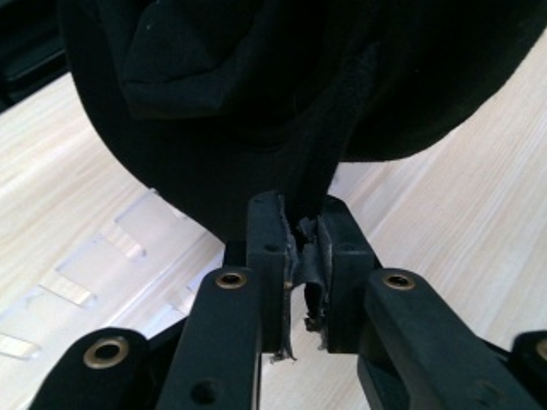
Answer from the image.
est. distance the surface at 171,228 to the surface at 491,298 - 199 millimeters
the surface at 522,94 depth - 321 millimeters
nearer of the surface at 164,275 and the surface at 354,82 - the surface at 354,82
